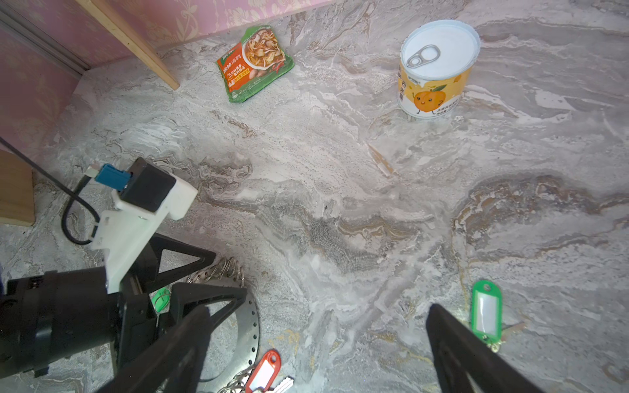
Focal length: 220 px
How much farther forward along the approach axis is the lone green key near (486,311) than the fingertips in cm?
approx. 6.8 cm

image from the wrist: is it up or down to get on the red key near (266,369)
down

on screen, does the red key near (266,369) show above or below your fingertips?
below

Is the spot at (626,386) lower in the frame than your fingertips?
yes

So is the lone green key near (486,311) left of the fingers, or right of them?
right

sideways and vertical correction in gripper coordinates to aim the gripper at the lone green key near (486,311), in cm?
15.3 cm right and 9.1 cm down

